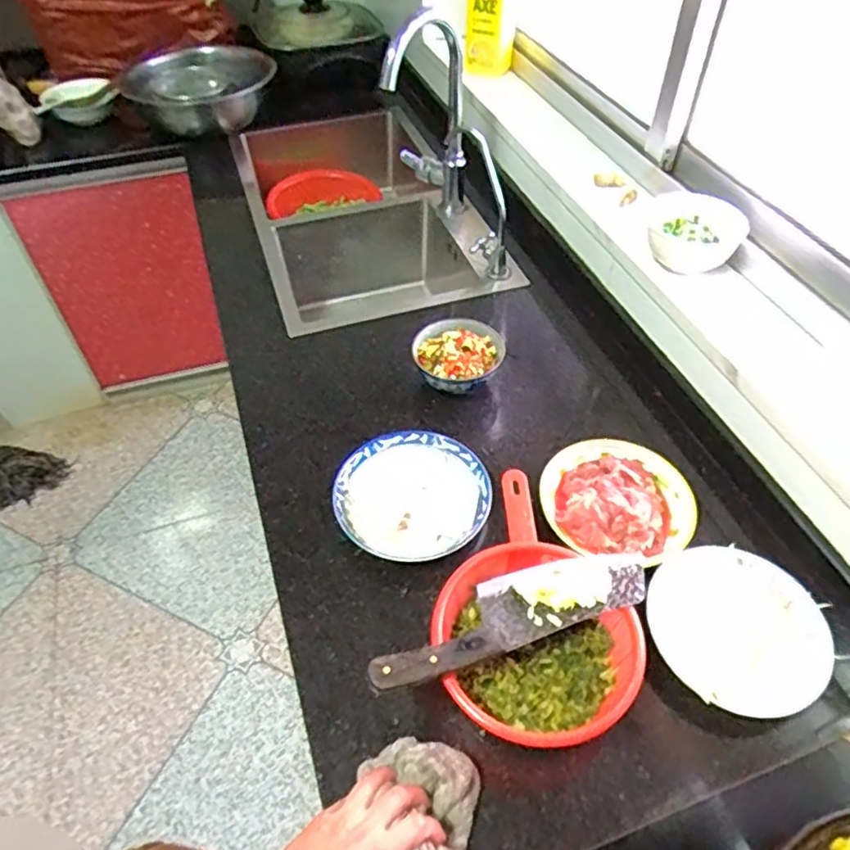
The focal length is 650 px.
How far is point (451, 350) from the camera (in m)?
0.869
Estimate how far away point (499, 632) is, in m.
0.593
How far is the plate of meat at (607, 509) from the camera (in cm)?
76.2
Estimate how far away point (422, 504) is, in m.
0.762
